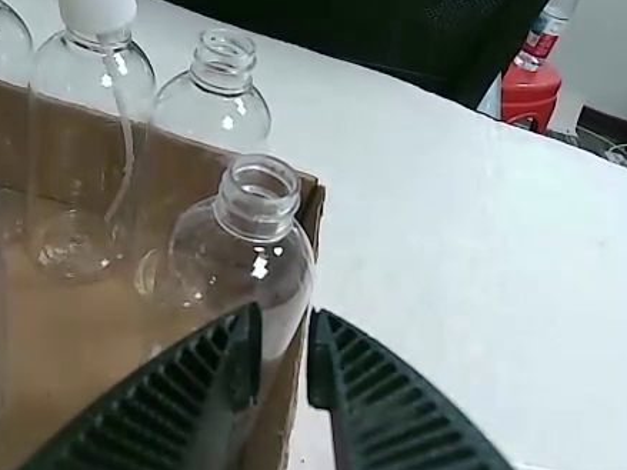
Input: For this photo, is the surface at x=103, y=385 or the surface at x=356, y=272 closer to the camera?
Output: the surface at x=103, y=385
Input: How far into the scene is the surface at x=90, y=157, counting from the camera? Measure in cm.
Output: around 22.9 centimeters
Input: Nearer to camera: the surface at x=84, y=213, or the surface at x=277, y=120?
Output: the surface at x=84, y=213
